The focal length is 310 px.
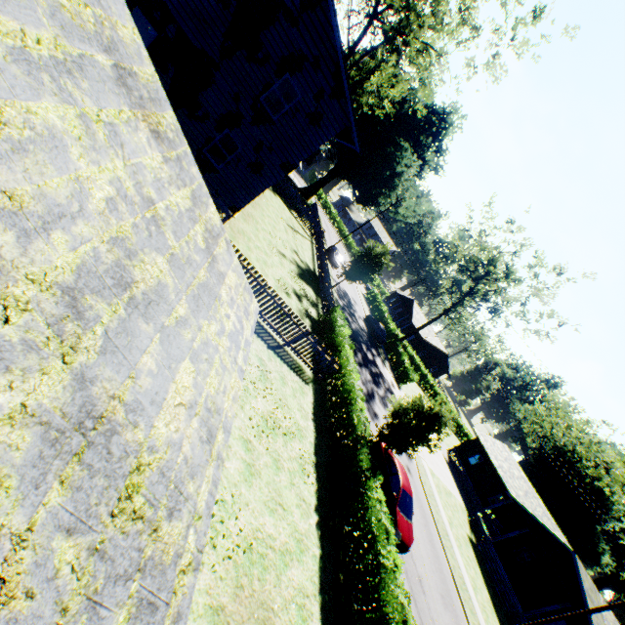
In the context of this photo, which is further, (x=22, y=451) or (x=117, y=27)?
(x=117, y=27)

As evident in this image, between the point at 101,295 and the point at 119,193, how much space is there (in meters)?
0.87

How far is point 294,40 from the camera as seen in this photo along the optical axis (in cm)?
1279

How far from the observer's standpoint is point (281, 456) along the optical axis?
10.9 m

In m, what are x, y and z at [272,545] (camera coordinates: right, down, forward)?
(-1.08, 6.34, 8.51)

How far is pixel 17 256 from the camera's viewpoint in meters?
1.40

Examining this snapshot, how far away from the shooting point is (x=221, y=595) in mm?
6637

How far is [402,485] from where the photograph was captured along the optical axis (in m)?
15.0

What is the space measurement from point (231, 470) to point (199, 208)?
300 inches

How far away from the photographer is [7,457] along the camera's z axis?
1.17 meters

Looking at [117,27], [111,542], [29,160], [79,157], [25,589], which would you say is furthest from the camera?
[117,27]

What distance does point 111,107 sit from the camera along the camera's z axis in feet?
7.90

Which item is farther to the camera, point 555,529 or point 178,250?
point 555,529

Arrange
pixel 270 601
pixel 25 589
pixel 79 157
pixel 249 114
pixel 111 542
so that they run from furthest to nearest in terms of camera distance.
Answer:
pixel 249 114 > pixel 270 601 > pixel 79 157 > pixel 111 542 > pixel 25 589

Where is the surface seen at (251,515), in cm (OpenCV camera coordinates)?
(-165, 547, 844)

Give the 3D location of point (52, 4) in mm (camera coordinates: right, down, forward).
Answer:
(-1708, -2022, 2051)

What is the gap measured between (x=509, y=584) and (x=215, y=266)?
3625 centimetres

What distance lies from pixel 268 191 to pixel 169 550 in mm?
33864

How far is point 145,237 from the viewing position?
7.91 ft

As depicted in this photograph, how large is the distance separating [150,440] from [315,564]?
1031 centimetres

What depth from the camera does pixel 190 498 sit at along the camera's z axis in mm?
2139

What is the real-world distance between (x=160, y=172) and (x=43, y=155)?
1.31m

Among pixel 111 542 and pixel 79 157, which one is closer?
pixel 111 542
